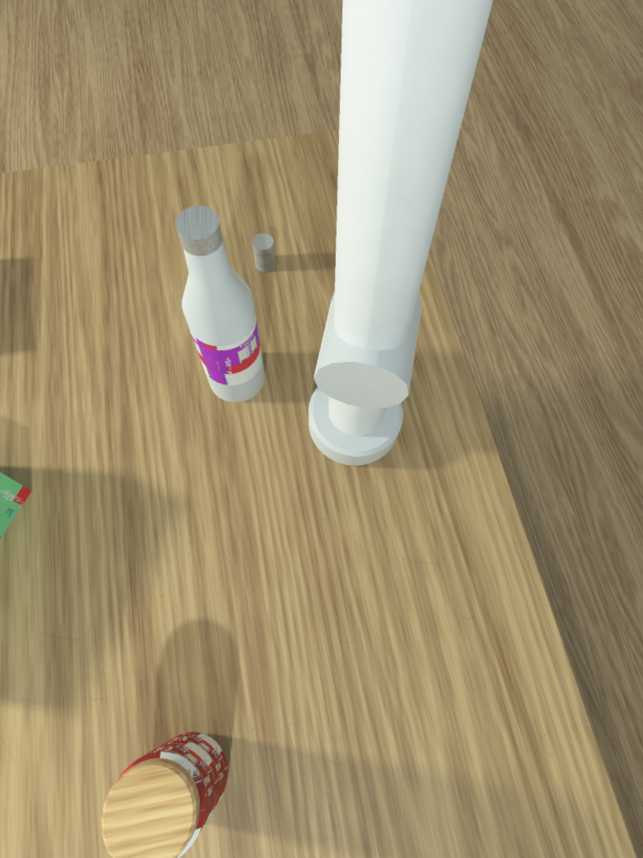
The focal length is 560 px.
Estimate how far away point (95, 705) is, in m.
0.478
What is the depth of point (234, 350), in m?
0.494
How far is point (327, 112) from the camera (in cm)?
202.9
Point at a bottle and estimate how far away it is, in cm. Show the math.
Pixel: (219, 309)
Endpoints: (185, 315), (250, 291)
Size in pixels = sqrt((250 - 185)**2 + (315 - 291)**2) = 69 px
Physical size ~ 5.7 cm
Distance from the camera = focal length * physical size / size in pixels = 560 * 5.7 / 69 = 46.3 cm
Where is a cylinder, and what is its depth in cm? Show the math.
Pixel: (264, 252)
Endpoints: (262, 233), (265, 271)
Size in pixels = sqrt((265 - 262)**2 + (271 - 233)**2) = 38 px
Physical size ~ 4.3 cm
Distance from the camera = focal length * physical size / size in pixels = 560 * 4.3 / 38 = 63.4 cm
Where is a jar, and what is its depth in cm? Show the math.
Pixel: (164, 798)
Endpoints: (122, 773), (205, 824)
Size in pixels = sqrt((205 - 122)**2 + (824 - 773)**2) = 97 px
Physical size ~ 6.3 cm
Distance from the camera = focal length * physical size / size in pixels = 560 * 6.3 / 97 = 36.4 cm
